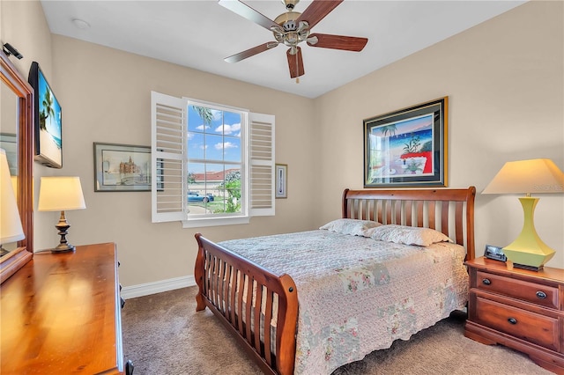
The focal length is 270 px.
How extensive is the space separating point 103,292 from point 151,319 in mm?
1859

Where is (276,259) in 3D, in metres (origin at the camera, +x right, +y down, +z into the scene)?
(-0.05, 0.56, 2.12)

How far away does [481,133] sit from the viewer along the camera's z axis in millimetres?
2641

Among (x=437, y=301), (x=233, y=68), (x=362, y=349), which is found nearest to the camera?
(x=362, y=349)

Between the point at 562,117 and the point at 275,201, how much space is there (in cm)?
328

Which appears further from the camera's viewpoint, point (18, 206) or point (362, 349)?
point (362, 349)

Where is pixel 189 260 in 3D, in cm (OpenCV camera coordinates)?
(-122, 96, 356)

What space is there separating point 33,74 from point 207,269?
6.56 ft

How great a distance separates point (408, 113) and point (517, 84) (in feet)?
3.31

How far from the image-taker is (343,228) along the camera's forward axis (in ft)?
10.8

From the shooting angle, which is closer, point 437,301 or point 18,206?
point 18,206

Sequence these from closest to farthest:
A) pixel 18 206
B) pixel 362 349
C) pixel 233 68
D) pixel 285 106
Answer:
pixel 18 206 < pixel 362 349 < pixel 233 68 < pixel 285 106

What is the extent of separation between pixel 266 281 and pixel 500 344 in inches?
80.5

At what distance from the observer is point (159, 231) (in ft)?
11.0

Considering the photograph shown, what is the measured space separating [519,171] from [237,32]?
2.76 metres

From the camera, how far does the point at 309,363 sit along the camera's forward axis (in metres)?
1.49

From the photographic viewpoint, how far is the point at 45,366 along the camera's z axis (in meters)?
0.59

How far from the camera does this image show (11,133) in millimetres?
1326

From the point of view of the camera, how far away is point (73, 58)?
2.84 metres

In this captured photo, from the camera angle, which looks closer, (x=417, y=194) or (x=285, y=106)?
(x=417, y=194)

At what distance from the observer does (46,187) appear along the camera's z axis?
1.83m

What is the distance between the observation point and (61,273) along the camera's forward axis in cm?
134

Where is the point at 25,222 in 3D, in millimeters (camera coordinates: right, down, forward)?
(-1393, 189, 1464)
